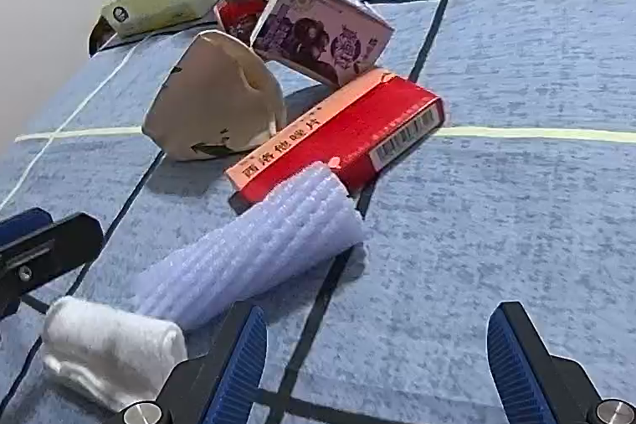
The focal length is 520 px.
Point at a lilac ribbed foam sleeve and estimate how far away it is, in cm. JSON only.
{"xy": [306, 219], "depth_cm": 21.5}
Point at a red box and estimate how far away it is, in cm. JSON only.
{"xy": [381, 113], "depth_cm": 26.9}
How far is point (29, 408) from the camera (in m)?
0.21
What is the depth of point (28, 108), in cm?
122.2
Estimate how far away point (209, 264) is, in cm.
21.2
